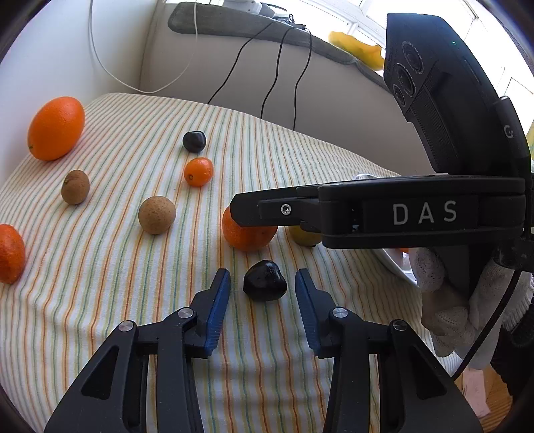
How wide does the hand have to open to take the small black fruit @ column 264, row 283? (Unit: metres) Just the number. 0.024
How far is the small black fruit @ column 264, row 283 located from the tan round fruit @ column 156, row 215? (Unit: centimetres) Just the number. 7.7
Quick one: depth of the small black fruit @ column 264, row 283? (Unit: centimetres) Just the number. 11.3
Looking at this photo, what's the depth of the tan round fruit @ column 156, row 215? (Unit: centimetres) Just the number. 11.6
